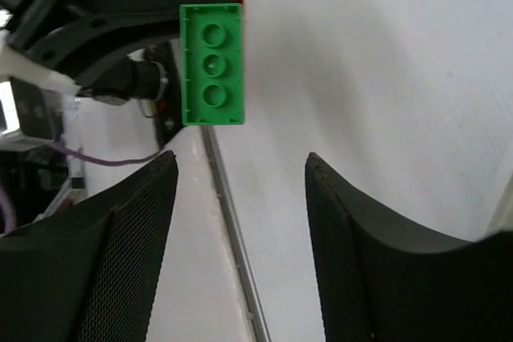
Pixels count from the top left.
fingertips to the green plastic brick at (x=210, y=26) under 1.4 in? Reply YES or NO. NO.
